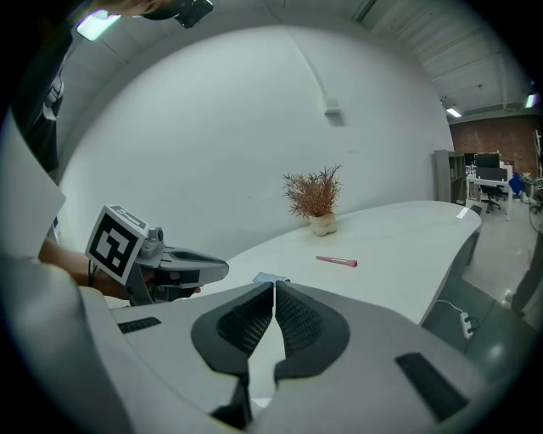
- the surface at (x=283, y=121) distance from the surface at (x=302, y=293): 69.3 centimetres
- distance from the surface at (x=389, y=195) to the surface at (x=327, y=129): 56.0 centimetres
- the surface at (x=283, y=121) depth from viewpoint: 53.4 centimetres
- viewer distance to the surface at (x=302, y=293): 8.2 centimetres
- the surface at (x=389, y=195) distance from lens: 65.9 centimetres
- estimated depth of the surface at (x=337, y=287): 24.2 centimetres
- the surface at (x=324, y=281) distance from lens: 27.1 centimetres
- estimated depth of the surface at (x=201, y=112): 48.2 centimetres
